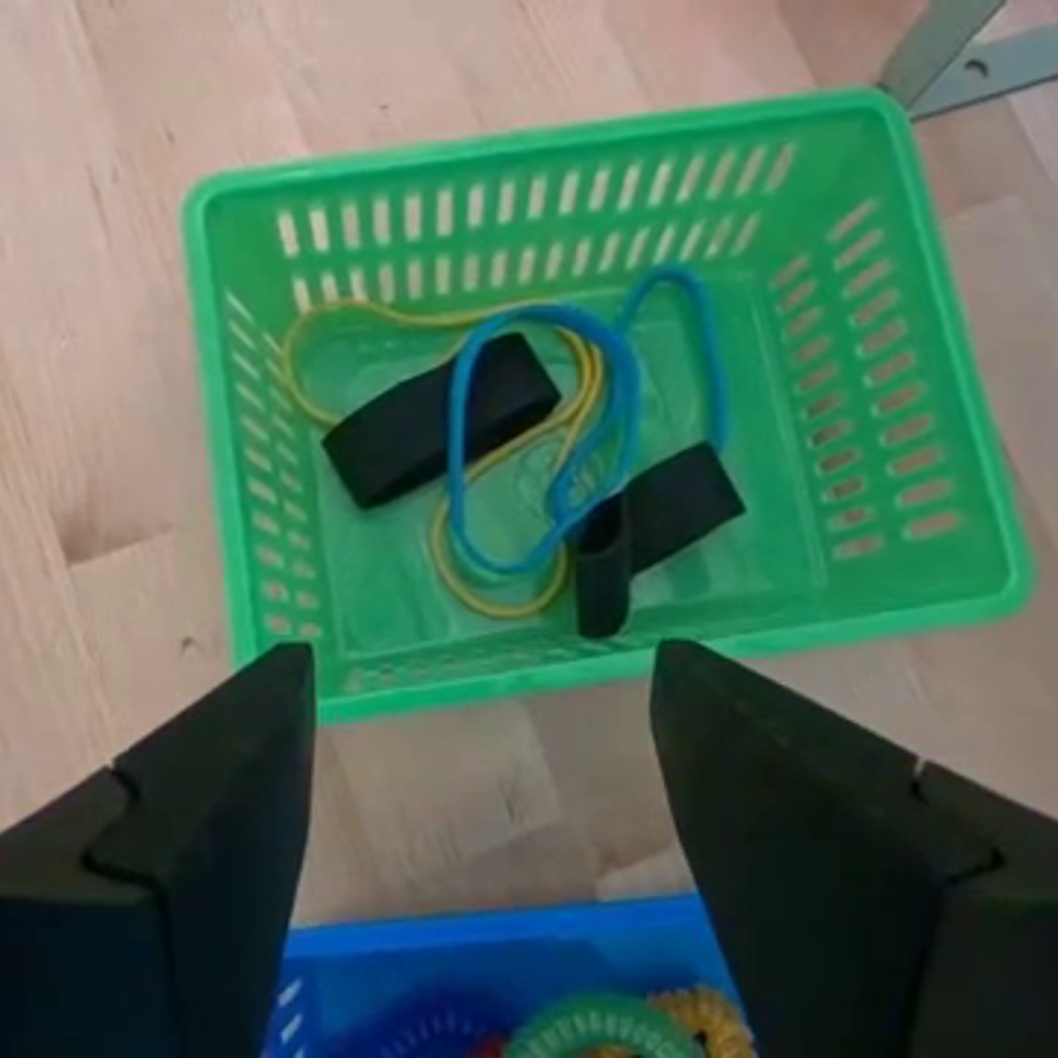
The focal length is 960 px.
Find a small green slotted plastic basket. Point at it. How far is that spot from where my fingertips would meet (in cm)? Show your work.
Where the fingertips would meet: pixel (500, 686), depth ≈ 10.9 cm
Small green slotted plastic basket: pixel (906, 383), depth ≈ 20.5 cm
Ahead = object depth − fingertip depth = 20.5 − 10.9 = 9.6 cm
Right of the fingertips ≈ 9.7 cm
Down from the fingertips ≈ -4.9 cm
Distance = √(ahead² + right² + down²) = √(9.6² + 9.7² + (-4.9)²) = 14.5 cm
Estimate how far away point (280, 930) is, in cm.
8.9
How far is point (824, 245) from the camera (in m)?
0.22
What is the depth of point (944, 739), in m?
0.23
